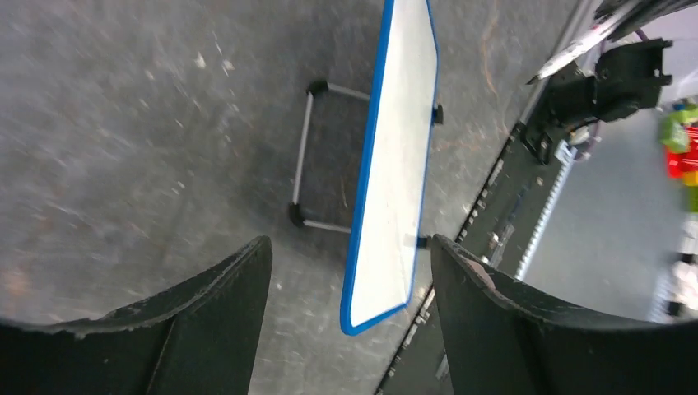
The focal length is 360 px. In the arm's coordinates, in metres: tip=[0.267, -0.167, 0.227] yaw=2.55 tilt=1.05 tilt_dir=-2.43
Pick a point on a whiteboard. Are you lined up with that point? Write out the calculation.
Whiteboard: pixel (381, 257)
Going straight down, the gripper lands at: (257, 241)
Gap right in the image: about 0.067 m
Gap up in the image: about -0.013 m
Image right, in the arm's axes = (cos(yaw), sin(yaw)) = (cos(2.55), sin(2.55)) = (-0.830, 0.558)
Image up, in the arm's axes = (-sin(yaw), cos(yaw)) = (-0.558, -0.830)
Move = gap right * image right + gap up * image up = 0.067 * (-0.830, 0.558) + (-0.013) * (-0.558, -0.830) = (-0.048, 0.048) m
Goal = tip + move = (0.267, -0.167) + (-0.048, 0.048) = (0.219, -0.119) m
Distance to move = sqrt((-0.048)^2 + 0.048^2) = 0.068 m
Lined up (within 0.02 m)? 0.068 >= 0.02, so no
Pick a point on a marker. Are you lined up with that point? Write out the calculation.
Marker: pixel (609, 20)
Going straight down, the gripper lands at: (257, 241)
Gap right in the image: about 0.153 m
Gap up in the image: about 0.123 m
Image right, in the arm's axes = (cos(yaw), sin(yaw)) = (cos(2.55), sin(2.55)) = (-0.830, 0.558)
Image up, in the arm's axes = (-sin(yaw), cos(yaw)) = (-0.558, -0.830)
Move = gap right * image right + gap up * image up = 0.153 * (-0.830, 0.558) + 0.123 * (-0.558, -0.830) = (-0.196, -0.017) m
Goal = tip + move = (0.267, -0.167) + (-0.196, -0.017) = (0.071, -0.184) m
Distance to move = sqrt((-0.196)^2 + (-0.017)^2) = 0.197 m
Lined up (within 0.02 m)? 0.197 >= 0.02, so no
